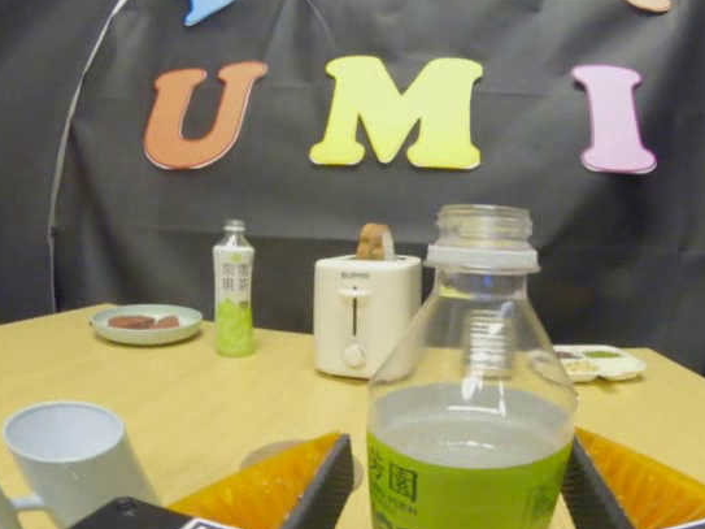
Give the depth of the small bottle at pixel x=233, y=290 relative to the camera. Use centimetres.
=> 61.0cm
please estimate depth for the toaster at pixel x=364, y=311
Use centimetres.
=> 50.8cm
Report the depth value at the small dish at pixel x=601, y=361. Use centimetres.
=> 50.3cm
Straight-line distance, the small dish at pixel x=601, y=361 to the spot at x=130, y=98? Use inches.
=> 52.1in
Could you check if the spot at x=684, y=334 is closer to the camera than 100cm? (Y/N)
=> Y
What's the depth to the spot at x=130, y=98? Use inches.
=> 38.7in
